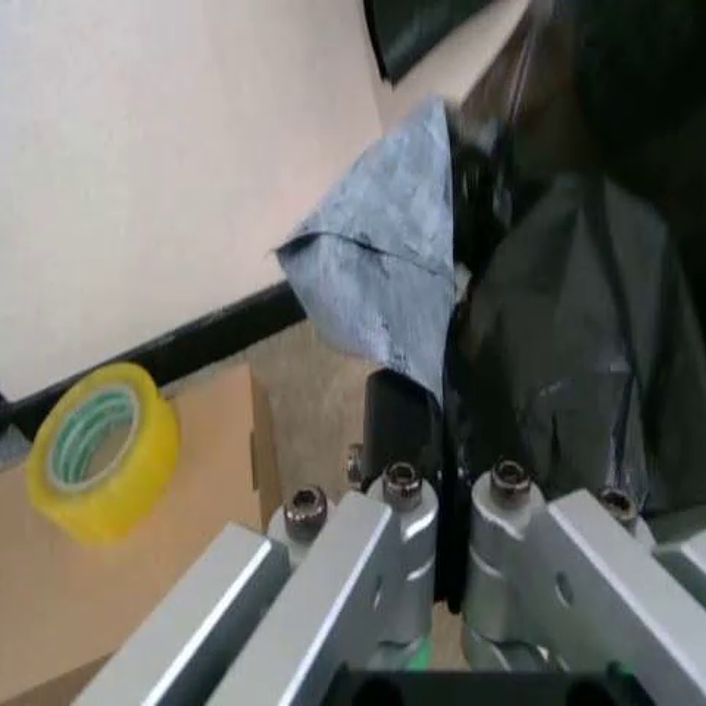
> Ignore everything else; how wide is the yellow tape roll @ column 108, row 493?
125 millimetres
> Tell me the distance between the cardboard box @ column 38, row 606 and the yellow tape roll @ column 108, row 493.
92 millimetres
